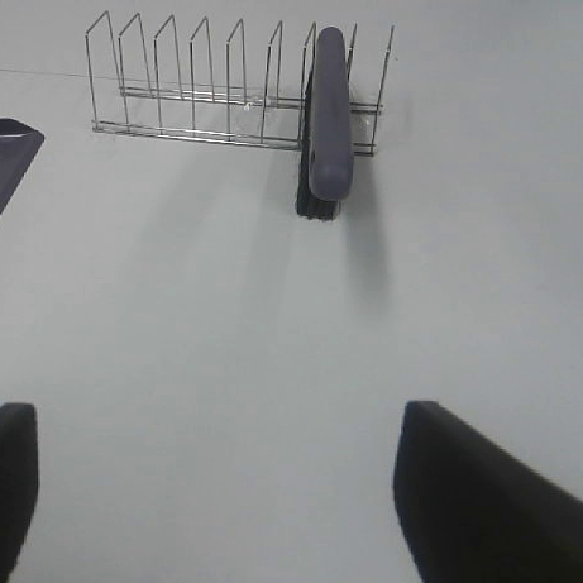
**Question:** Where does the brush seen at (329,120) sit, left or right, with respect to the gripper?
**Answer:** Right!

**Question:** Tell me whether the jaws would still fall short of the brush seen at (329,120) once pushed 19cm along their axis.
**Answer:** yes

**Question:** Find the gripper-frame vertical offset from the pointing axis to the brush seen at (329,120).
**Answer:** You need 2.0cm up.

